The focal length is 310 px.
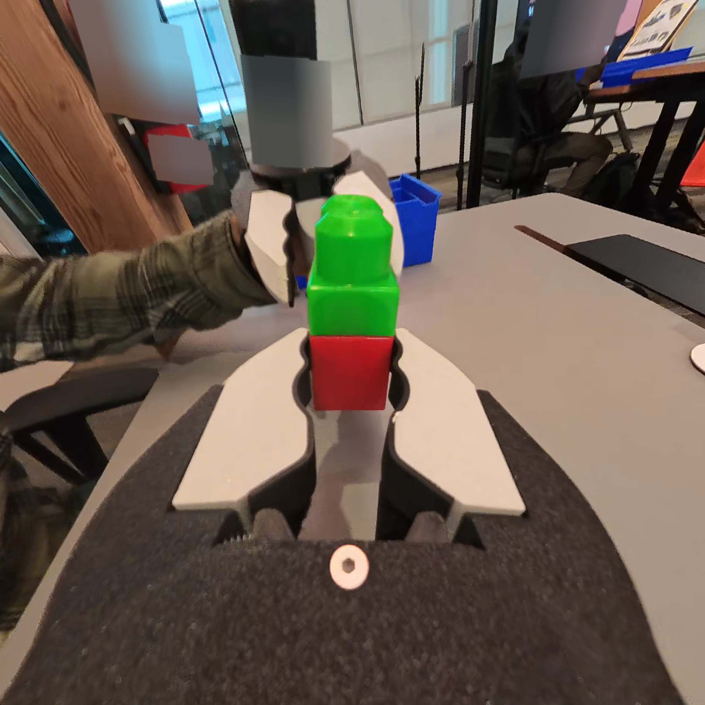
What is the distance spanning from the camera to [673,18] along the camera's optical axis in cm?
173.7

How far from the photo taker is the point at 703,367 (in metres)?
0.257

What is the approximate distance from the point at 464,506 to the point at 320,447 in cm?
21.1

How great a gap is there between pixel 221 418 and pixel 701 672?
23.2cm

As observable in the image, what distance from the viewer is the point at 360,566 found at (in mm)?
50

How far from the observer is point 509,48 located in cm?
181.2

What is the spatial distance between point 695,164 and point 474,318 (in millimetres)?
3794

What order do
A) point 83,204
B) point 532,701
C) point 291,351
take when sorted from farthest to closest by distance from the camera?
point 83,204 > point 291,351 > point 532,701

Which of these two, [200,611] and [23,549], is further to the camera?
[23,549]

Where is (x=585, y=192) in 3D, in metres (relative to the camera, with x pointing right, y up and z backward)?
(1.597, 1.089, -2.118)

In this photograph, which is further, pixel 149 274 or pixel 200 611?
pixel 149 274

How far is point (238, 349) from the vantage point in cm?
39.6

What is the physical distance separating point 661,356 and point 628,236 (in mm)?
299

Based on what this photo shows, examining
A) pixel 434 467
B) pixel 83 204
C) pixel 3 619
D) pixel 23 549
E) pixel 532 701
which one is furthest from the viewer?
pixel 83 204

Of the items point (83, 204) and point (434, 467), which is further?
point (83, 204)

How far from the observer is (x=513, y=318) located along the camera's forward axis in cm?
35.8

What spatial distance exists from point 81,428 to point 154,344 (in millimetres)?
289

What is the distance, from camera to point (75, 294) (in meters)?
0.315

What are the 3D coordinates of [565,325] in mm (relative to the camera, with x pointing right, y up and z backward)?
(230, 28, -333)

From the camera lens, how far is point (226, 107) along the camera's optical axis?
3907 millimetres

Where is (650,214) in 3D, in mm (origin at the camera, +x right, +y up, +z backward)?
(1848, 855, -1920)

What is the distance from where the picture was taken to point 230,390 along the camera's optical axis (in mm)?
90

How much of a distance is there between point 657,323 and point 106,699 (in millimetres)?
443
